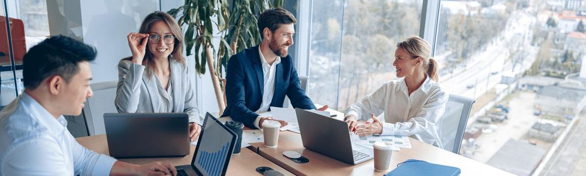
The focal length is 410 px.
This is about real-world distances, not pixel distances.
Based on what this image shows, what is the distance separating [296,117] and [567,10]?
1734 mm

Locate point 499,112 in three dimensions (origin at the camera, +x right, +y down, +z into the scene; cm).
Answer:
(141, 17, 280)

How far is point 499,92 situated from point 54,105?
2643mm

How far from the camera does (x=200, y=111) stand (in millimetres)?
4546

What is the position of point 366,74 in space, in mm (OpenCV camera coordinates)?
(646, -115, 3596)

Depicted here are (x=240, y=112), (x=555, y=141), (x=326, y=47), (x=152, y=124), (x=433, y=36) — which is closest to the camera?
(x=152, y=124)

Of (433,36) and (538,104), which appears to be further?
(433,36)

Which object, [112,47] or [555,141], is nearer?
[555,141]

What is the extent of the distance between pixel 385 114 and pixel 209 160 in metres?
1.34

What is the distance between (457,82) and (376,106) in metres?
0.94

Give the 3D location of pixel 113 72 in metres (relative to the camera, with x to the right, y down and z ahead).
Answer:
(-1.56, -0.13, 3.57)

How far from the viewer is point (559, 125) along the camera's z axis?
2.51 m

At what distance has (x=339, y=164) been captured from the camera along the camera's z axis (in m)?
1.64

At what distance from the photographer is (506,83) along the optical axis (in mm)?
2742

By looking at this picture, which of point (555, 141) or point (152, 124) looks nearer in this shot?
point (152, 124)

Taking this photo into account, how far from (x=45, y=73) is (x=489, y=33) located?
8.64 ft

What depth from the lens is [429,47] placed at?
7.52 feet

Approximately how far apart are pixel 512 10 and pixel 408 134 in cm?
125

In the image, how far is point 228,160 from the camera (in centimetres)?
121

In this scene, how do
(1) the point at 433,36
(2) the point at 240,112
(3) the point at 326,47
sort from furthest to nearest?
(3) the point at 326,47 → (1) the point at 433,36 → (2) the point at 240,112

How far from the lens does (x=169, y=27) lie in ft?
7.14

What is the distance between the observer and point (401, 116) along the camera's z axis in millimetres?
2340

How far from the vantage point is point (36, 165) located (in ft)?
3.41
